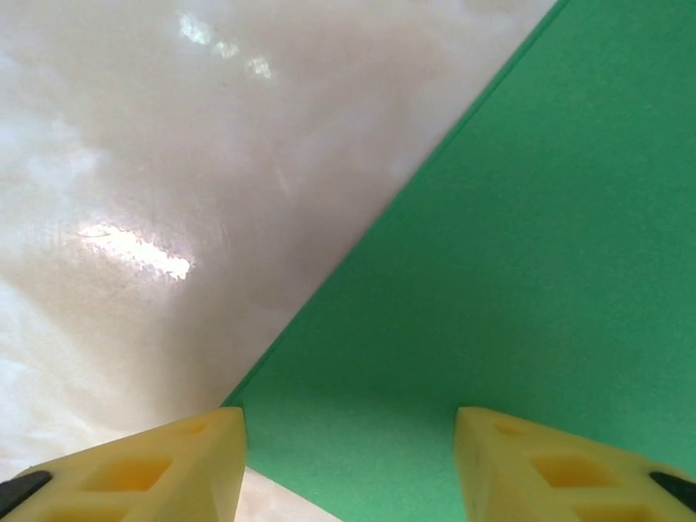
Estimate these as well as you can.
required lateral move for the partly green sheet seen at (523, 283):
Right
